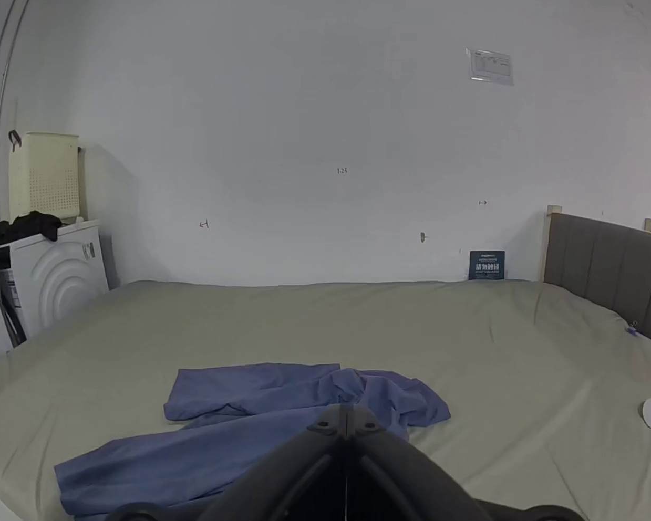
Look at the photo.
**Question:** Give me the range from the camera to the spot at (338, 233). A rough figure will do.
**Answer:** 126 cm.

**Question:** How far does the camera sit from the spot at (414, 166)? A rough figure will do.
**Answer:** 117 cm.

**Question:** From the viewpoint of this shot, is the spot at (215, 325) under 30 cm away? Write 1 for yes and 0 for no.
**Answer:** 0

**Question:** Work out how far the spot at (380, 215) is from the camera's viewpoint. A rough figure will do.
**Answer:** 122 cm.

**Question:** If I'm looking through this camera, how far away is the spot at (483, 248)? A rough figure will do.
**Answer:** 120 cm.

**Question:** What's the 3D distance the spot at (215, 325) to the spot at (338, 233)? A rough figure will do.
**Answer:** 64 cm.

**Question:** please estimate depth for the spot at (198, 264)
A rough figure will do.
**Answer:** 136 cm.

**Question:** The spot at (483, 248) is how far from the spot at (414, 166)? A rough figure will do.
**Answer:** 48 cm.

